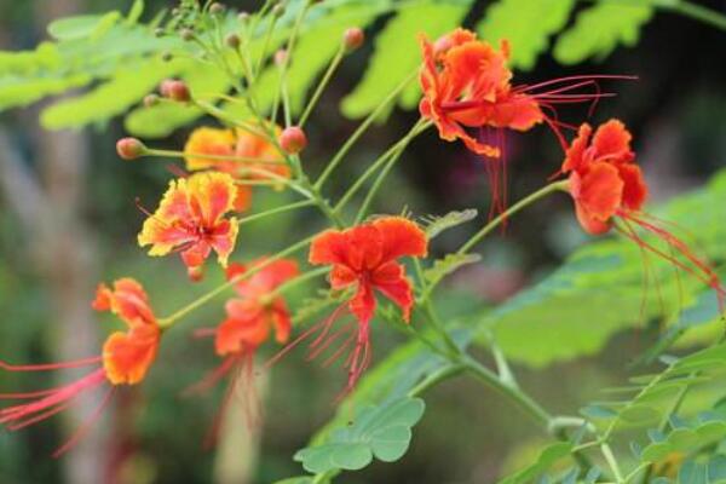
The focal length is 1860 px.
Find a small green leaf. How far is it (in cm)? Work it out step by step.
Location: (366, 438)
Edges: (304, 467), (424, 408)
Apparent span = sqrt((424 - 304)^2 + (467 - 408)^2) = 134 px
True span ≈ 5.0 cm
Depth = focal length * true span / apparent span = 1860 * 5.0 / 134 = 69.4 cm
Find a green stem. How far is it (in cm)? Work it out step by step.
Location: (229, 284)
Edges: (159, 326), (311, 237)
Apparent span = sqrt((311 - 159)^2 + (326 - 237)^2) = 176 px
True span ≈ 7.1 cm
Depth = focal length * true span / apparent span = 1860 * 7.1 / 176 = 75.0 cm
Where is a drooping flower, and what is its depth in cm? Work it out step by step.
Location: (621, 195)
Edges: (575, 139), (720, 301)
Apparent span = sqrt((720 - 575)^2 + (301 - 139)^2) = 217 px
True span ≈ 8.5 cm
Depth = focal length * true span / apparent span = 1860 * 8.5 / 217 = 72.9 cm
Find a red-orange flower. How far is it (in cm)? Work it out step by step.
Location: (490, 92)
Edges: (420, 80), (611, 94)
Apparent span = sqrt((611 - 420)^2 + (94 - 80)^2) = 192 px
True span ≈ 7.3 cm
Depth = focal length * true span / apparent span = 1860 * 7.3 / 192 = 70.7 cm
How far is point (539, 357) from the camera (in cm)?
102.9
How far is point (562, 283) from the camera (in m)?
0.888
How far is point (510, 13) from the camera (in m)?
0.953
